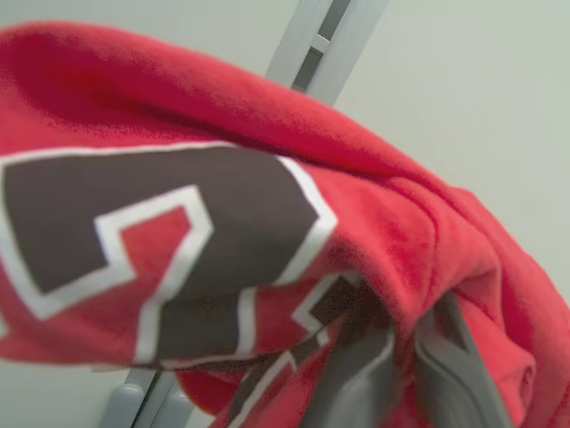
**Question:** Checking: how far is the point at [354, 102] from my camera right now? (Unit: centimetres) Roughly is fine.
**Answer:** around 60 cm

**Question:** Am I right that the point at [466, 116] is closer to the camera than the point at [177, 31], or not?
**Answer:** no

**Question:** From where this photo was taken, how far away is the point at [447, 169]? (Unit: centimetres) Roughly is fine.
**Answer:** around 65 cm

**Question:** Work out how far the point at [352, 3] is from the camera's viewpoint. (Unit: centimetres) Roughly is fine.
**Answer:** around 56 cm

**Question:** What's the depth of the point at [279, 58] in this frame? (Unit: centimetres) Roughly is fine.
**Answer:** around 57 cm

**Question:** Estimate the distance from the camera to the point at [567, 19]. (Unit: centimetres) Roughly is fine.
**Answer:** around 58 cm

